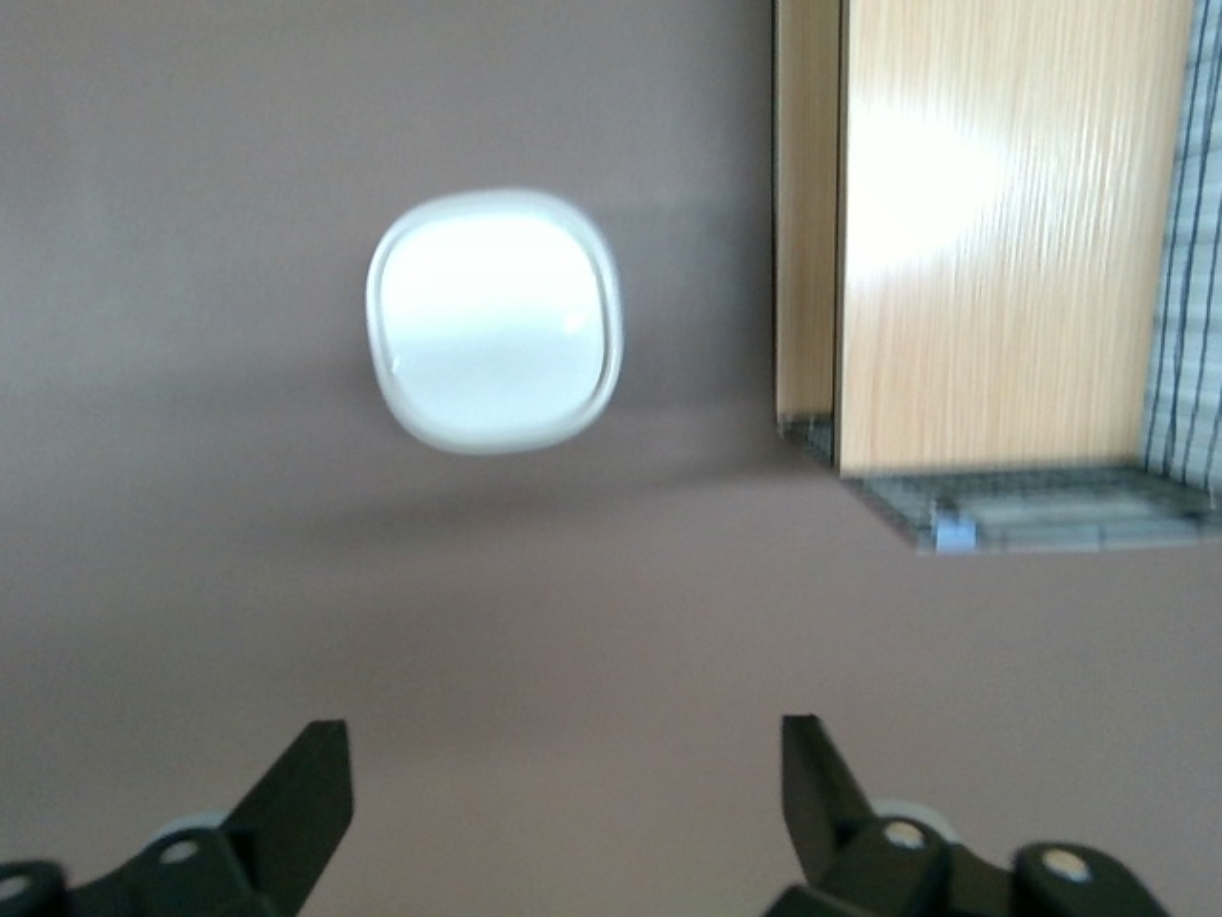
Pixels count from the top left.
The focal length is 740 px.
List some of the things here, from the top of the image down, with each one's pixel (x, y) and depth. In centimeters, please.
- light wooden box: [972, 195]; 34.0 cm
- white plastic container: [495, 321]; 38.8 cm

